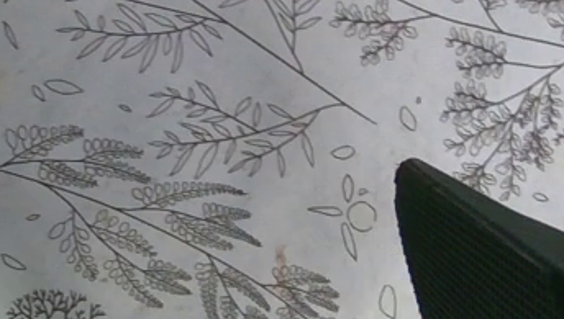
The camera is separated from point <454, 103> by 202 millimetres.
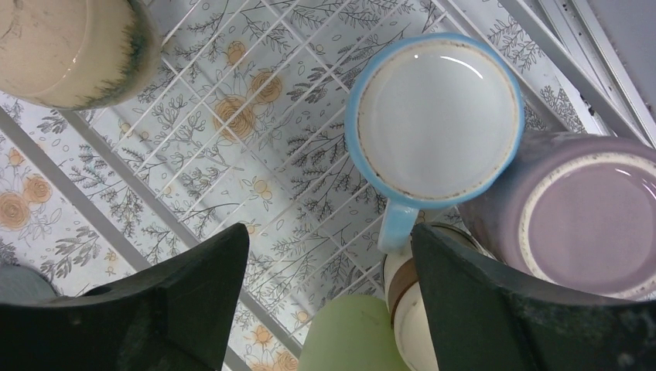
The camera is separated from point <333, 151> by 293 millimetres.
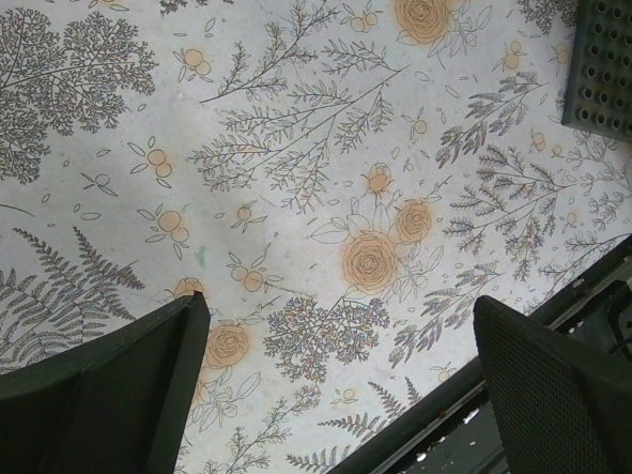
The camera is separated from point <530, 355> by 100 millimetres.
